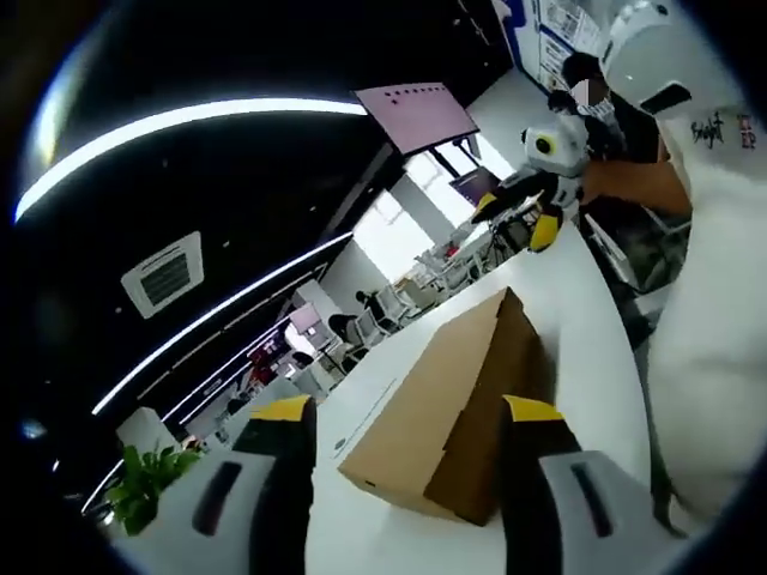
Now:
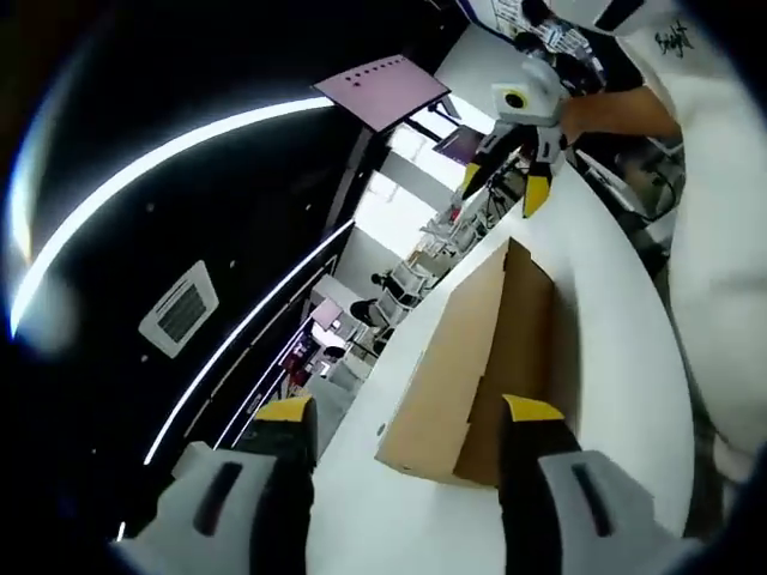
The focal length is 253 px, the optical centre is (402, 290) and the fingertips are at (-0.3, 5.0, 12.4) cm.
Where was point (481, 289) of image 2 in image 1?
[470, 330]
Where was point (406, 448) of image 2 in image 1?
[374, 464]
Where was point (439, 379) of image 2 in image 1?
[416, 406]
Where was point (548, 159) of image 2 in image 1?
[562, 204]
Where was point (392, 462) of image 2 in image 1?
[355, 476]
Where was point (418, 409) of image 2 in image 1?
[390, 430]
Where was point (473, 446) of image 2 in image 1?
[445, 473]
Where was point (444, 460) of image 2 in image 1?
[414, 481]
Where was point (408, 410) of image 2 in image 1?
[379, 429]
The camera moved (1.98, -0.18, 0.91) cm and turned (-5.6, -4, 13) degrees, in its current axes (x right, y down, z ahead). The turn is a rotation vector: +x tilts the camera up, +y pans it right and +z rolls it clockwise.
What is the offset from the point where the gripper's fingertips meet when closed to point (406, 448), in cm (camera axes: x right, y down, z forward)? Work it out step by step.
In image 1: (374, 464)
Lens distortion: noticeable, but triangulation still works here
Without the rotation = (374, 464) rotated by (5.6, 4, -13) degrees = (428, 430)
Disparity in x = 428 - 406 = 22 px
Pixels from centre = 428 - 402 = 26 px
Depth = (focal length × move right - pixels from centre × move ahead) / disparity = (253 × 1.98 - 26 × 0.91) / 22 = (500.94 - 23.66) / 22 = 477.28 / 22 = 21.7 cm
Right of the camera ≈ 0.5 cm
Down from the camera ≈ 15.8 cm
Offset = (right, down, depth) - fingertips = (0.5, 15.8, 21.7) - (-0.3, 5.0, 12.4) = (0.8, 10.8, 9.3) cm
Between the fingers? no
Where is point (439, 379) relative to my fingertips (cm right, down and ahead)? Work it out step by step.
In image 1: (416, 406)
Lens distortion: too large to triangulate
Depth ≈ 26.1 cm
Right of the camera ≈ 4.0 cm
Down from the camera ≈ 9.6 cm
Offset = (right, down, depth) - fingertips = (4.0, 9.6, 26.1) - (-0.3, 5.0, 12.4) = (4.3, 4.6, 13.7) cm
Between the fingers? no
